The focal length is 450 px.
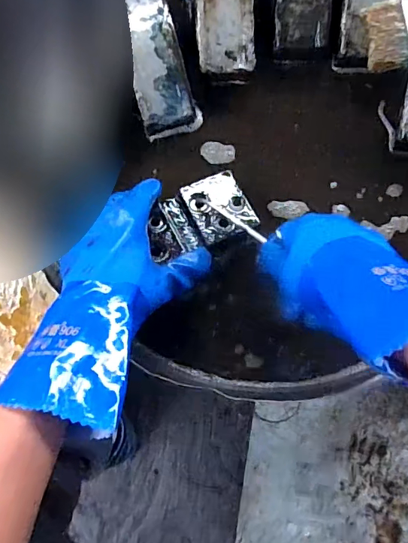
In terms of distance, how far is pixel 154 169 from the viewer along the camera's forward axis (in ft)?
1.734

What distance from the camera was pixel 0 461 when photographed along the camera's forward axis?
321mm

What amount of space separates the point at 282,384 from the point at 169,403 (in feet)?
1.310

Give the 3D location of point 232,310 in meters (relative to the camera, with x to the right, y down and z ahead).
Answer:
(0.033, 0.045, 0.513)

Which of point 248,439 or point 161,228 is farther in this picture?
point 248,439

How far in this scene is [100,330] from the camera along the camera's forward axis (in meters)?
0.353

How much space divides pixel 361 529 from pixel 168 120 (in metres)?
0.765

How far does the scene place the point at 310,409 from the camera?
79.3cm

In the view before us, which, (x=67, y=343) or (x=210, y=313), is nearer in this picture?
(x=67, y=343)

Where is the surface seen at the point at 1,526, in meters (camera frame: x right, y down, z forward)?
(-0.138, 0.174, 0.311)

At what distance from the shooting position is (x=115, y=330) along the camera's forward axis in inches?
14.07

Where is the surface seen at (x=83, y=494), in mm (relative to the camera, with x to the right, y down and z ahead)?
(-220, 411, 830)

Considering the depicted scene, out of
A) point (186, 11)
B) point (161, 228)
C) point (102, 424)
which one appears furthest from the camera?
point (186, 11)

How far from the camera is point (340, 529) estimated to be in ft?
2.584

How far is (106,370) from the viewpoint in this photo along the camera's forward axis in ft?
1.116

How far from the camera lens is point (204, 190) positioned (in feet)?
1.563

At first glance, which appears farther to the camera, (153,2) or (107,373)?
(153,2)

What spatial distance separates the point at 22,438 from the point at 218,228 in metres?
0.257

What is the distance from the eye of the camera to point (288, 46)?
496 mm

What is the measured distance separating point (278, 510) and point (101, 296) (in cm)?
62.5

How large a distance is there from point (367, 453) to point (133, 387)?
0.443 metres

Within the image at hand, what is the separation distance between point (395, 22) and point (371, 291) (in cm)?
30.9

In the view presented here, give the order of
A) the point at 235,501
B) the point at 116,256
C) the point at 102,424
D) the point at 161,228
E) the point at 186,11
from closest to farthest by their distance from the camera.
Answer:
the point at 102,424, the point at 116,256, the point at 161,228, the point at 186,11, the point at 235,501
